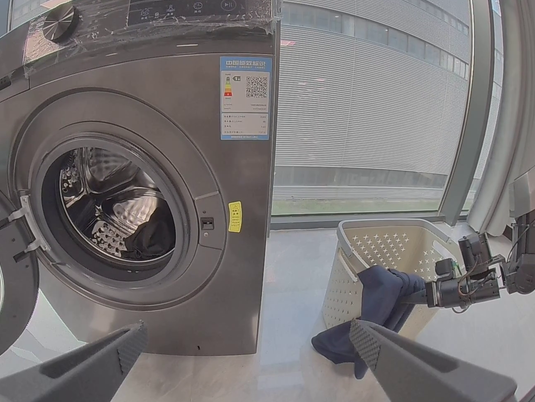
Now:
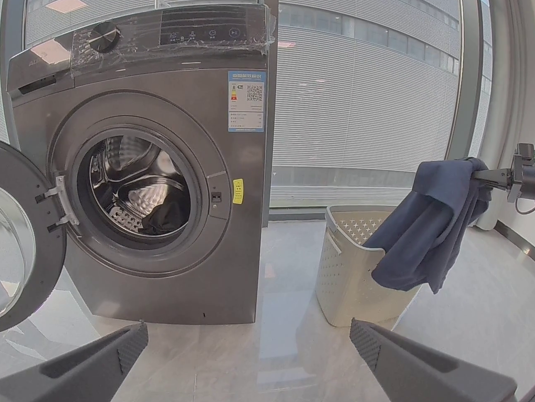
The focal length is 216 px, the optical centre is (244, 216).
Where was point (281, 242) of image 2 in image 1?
[284, 254]
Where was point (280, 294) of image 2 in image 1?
[284, 317]
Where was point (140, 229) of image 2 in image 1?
[123, 251]
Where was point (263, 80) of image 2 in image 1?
[268, 69]
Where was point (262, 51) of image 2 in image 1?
[267, 29]
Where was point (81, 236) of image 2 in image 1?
[56, 263]
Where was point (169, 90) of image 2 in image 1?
[141, 86]
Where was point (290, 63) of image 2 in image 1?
[289, 62]
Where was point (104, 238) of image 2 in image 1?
[79, 266]
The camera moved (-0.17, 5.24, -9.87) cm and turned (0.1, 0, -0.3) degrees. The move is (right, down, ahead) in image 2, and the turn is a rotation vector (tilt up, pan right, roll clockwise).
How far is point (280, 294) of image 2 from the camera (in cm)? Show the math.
In image 1: (284, 317)
Lens distortion: too large to triangulate
Depth ≈ 80.5 cm
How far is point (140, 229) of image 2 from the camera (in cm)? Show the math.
In image 1: (123, 251)
Lens distortion: too large to triangulate
Depth ≈ 62.3 cm
